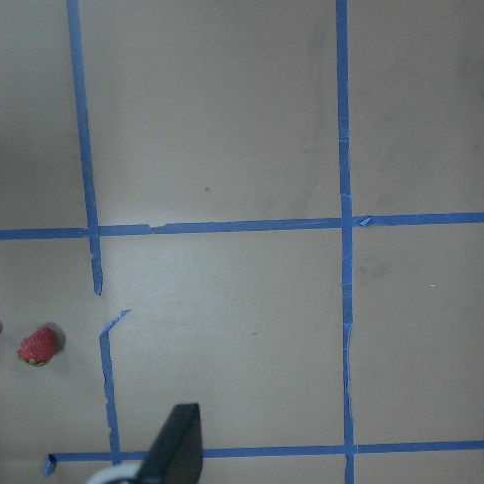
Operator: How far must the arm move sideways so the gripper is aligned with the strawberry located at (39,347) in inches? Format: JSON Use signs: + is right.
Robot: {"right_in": -10.5}
